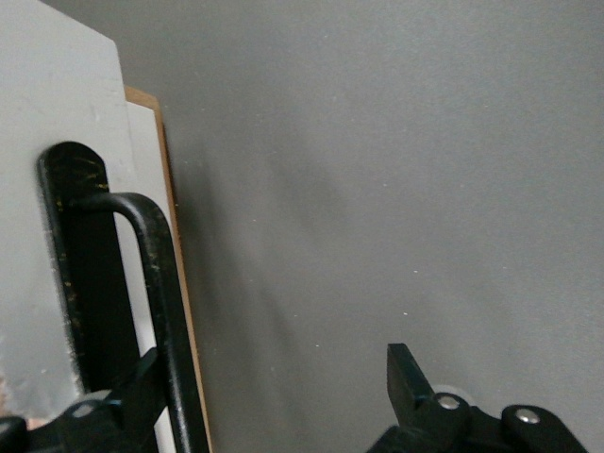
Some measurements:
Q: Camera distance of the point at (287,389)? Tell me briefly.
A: Depth: 11.9 inches.
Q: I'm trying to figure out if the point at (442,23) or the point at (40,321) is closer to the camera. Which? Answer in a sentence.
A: That's the point at (40,321).
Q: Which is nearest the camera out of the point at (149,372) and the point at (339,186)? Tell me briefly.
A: Going with the point at (149,372).
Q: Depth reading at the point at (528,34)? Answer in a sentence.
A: The depth is 9.0 inches.
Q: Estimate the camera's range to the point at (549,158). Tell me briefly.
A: Around 9.2 inches.
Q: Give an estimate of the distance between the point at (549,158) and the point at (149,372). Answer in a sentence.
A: They're about 10.1 inches apart.
